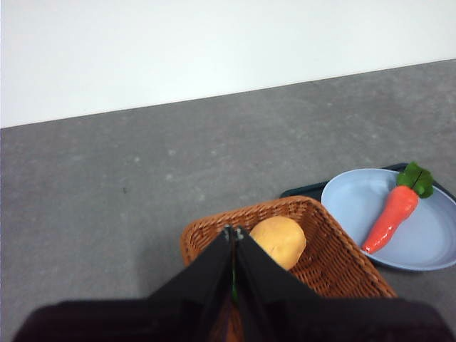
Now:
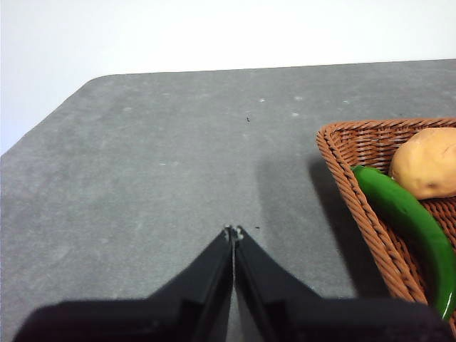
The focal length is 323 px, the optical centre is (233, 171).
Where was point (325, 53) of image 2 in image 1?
[193, 88]
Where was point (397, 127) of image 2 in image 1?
[245, 215]
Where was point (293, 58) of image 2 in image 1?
[164, 96]
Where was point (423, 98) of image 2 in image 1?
[275, 141]
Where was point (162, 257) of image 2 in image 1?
out of view
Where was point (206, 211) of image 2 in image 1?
hidden
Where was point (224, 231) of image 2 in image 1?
on the gripper
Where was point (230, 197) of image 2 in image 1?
hidden
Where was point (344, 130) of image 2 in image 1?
[204, 226]
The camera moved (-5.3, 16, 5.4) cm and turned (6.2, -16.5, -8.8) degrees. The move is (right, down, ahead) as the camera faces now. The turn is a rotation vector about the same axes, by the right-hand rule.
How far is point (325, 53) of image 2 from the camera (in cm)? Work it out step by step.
In image 1: (193, 88)
Lens distortion: small
With the camera's turn undone = (193, 88) rotated by (-6.2, 16.5, 8.8) degrees = (297, 126)
Disparity in y = 126 - 53 = 73 px
Pixels from centre = 126 - 171 = -45 px
Depth = (focal length * move down - pixels from centre * move ahead) / disparity = (323 * 16 - (-45) * 5.4) / 73 = (5168 - (-243)) / 73 = 5411 / 73 = 74.1 cm
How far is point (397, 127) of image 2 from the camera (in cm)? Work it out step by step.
In image 1: (245, 215)
Lens distortion: small
With the camera's turn undone = (245, 215) rotated by (-6.2, 16.5, 8.8) degrees = (332, 264)
Disparity in y = 264 - 127 = 137 px
Pixels from centre = 264 - 171 = 93 px
Depth = (focal length * move down - pixels from centre * move ahead) / disparity = (323 * 16 - 93 * 5.4) / 137 = (5168 - 502.2) / 137 = 4665.8 / 137 = 34.1 cm
